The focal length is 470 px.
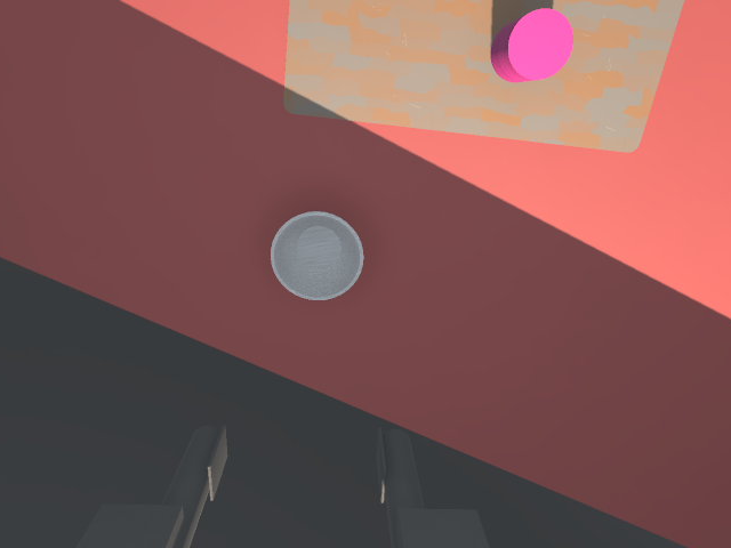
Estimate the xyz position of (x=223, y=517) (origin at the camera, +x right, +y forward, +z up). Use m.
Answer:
(-0.146, 0.473, -0.249)

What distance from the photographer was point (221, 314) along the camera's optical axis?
454 mm

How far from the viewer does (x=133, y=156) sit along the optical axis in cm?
40.1

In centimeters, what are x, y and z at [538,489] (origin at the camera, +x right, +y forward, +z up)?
(29.7, 82.2, -37.1)

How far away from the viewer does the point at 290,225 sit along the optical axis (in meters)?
0.405

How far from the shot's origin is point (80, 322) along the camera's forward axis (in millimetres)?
623

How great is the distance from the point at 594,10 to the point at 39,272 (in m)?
0.535

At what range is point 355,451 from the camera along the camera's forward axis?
0.669 meters

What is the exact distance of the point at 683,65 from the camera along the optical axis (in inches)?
15.54

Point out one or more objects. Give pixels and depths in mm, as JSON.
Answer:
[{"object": "cylinder", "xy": [532, 46], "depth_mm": 344}, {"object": "bowl", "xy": [316, 256], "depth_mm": 433}]

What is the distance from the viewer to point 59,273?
0.434 meters

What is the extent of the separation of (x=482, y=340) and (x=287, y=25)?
336mm

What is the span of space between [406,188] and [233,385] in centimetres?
40.9

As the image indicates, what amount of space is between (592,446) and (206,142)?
0.505 meters

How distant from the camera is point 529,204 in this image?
42.9cm
